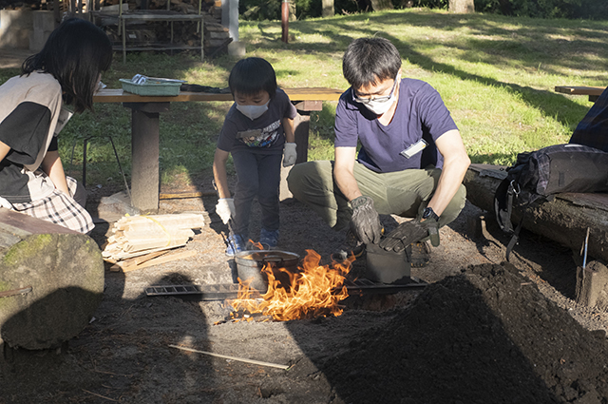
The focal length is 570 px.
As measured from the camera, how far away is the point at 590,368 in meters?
2.46

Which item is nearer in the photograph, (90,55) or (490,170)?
(90,55)

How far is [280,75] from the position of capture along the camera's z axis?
36.7 feet

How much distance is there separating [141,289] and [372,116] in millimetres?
1933

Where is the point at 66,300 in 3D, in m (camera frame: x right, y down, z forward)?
(-1.15, 0.48, 2.75)

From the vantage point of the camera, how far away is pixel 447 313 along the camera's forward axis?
8.88ft

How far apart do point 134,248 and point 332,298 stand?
1.54 m

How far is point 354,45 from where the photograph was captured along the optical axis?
3.51m

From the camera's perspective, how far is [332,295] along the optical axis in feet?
11.4

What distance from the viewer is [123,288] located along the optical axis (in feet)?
12.1

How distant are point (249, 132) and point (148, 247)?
113cm

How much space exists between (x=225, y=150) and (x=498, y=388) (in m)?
2.76

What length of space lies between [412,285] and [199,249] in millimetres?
1753

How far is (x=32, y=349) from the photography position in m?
2.66

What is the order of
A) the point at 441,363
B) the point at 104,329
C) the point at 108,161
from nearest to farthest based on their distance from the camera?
the point at 441,363 → the point at 104,329 → the point at 108,161

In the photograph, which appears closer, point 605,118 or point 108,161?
point 605,118

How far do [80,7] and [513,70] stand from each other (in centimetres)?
923

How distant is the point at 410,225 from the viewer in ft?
11.1

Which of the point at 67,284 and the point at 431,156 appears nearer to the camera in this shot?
the point at 67,284

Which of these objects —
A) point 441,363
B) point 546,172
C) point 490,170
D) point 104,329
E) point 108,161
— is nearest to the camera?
point 441,363

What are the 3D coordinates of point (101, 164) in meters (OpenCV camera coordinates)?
(-2.40, -0.44, 6.73)

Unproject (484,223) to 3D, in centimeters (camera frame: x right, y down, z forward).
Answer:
(153, 18, 479)

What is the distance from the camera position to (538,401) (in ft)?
7.36
